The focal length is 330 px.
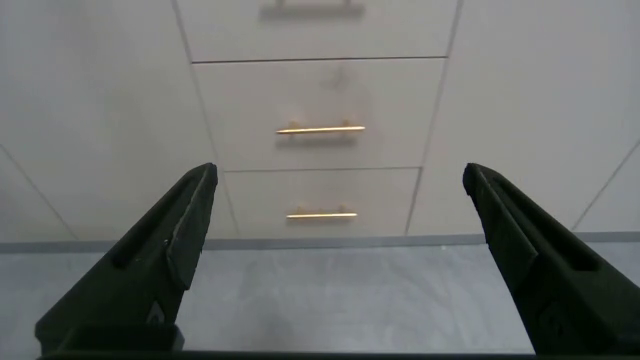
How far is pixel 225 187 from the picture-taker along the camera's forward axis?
25.98 inches

